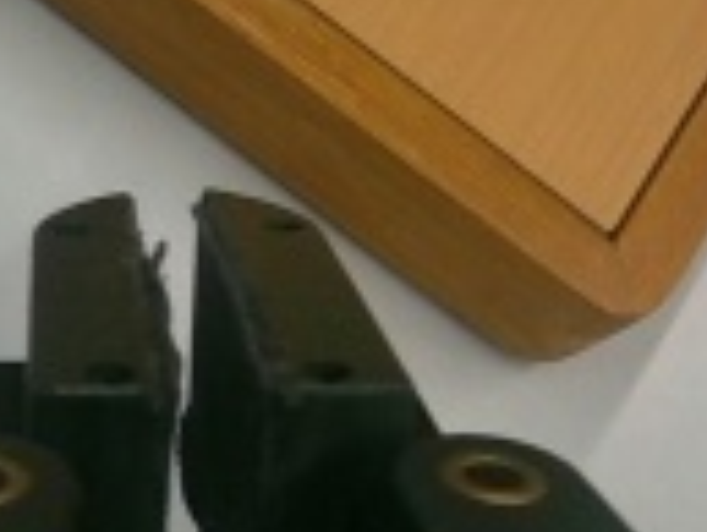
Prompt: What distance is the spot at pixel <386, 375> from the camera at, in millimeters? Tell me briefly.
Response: The distance between the lens and the spot at pixel <386, 375> is 84 millimeters.

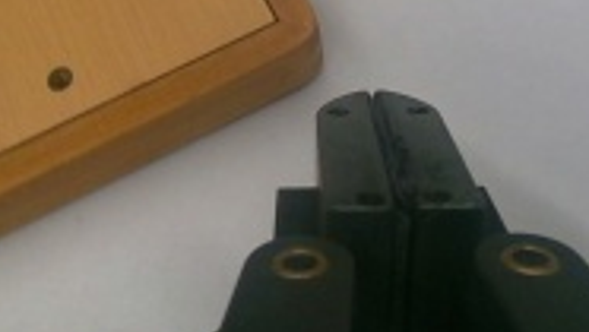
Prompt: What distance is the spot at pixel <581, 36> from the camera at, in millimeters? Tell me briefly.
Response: The distance between the lens and the spot at pixel <581, 36> is 171 millimeters.

